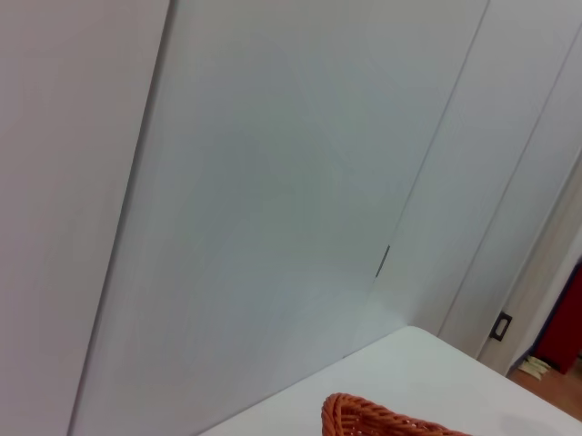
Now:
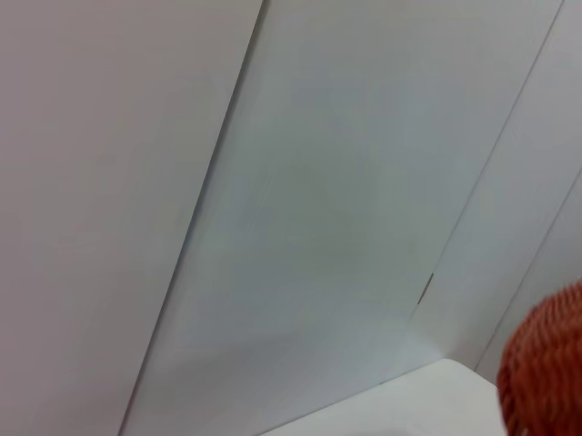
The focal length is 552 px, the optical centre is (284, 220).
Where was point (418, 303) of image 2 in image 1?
[376, 277]
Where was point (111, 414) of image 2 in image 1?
[54, 424]
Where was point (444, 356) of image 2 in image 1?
[406, 323]
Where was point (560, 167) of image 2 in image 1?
[512, 130]
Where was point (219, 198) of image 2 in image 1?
[149, 193]
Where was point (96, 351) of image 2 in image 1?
[29, 364]
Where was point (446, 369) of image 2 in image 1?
[410, 337]
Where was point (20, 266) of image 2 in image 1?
out of view
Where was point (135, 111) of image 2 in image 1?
[39, 108]
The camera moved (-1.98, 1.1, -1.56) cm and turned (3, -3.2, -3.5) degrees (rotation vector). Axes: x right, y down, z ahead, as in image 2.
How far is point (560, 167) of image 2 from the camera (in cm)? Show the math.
Match in image 1: (512, 130)
Lens distortion: small
With the camera's turn undone = (512, 130) rotated by (-3, 3.2, 3.5) degrees = (552, 173)
Shift in x = 552 - 560 = -8 px, too small to triangulate
Estimated depth ≈ 84.6 cm
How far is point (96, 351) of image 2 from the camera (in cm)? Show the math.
Match in image 1: (29, 364)
Lens distortion: small
With the camera's turn undone = (29, 364) rotated by (-3, 3.2, 3.5) degrees = (53, 377)
Shift in x = 53 - 96 = -43 px
Pixels from centre = 53 - 284 = -231 px
Depth = (focal length * move right - pixels from centre * move ahead) / shift = (552 * (-1.98) - (-231) * (-1.56)) / (-43) = (-1092.96 - 360.36) / (-43) = -1453.32 / (-43) = 33.8 cm
